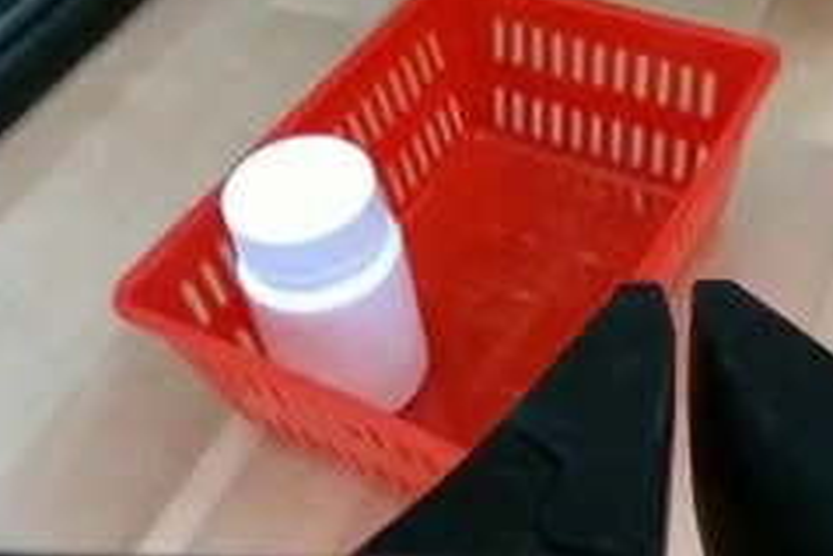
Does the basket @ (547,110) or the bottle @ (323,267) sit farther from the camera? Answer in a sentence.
Of the two, the basket @ (547,110) and the bottle @ (323,267), the farther is the basket.
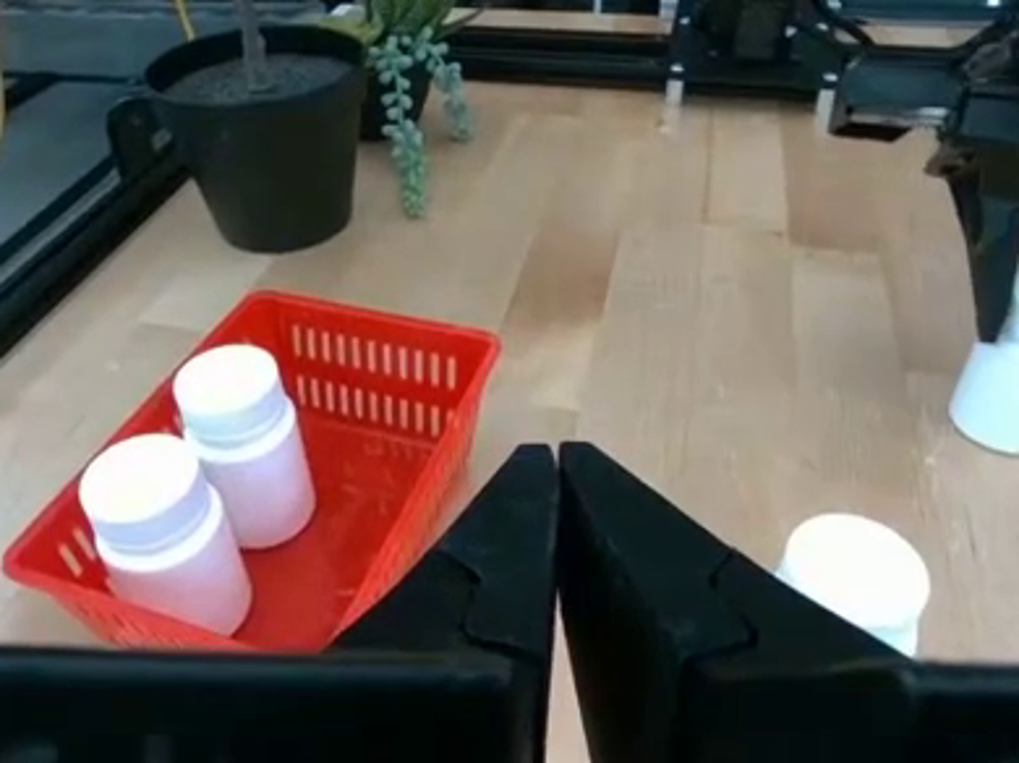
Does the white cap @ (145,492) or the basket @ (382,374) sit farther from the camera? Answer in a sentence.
Of the two, the white cap @ (145,492) and the basket @ (382,374), the farther is the basket.
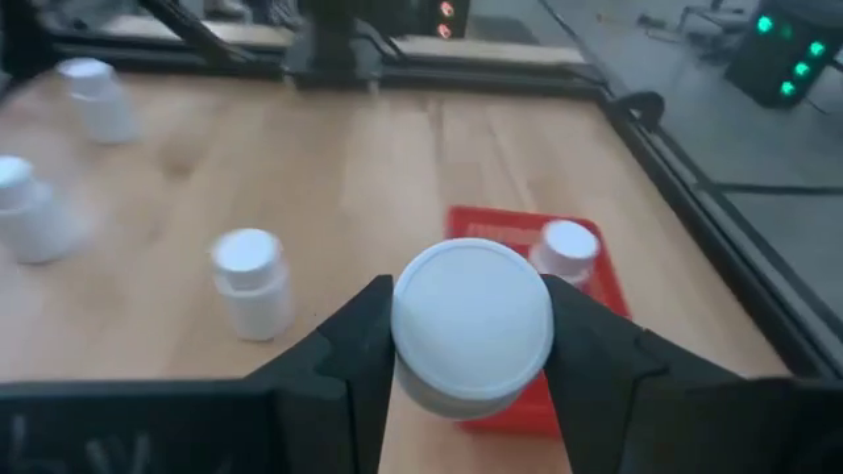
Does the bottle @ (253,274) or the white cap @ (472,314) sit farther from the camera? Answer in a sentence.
Of the two, the bottle @ (253,274) and the white cap @ (472,314), the farther is the bottle.
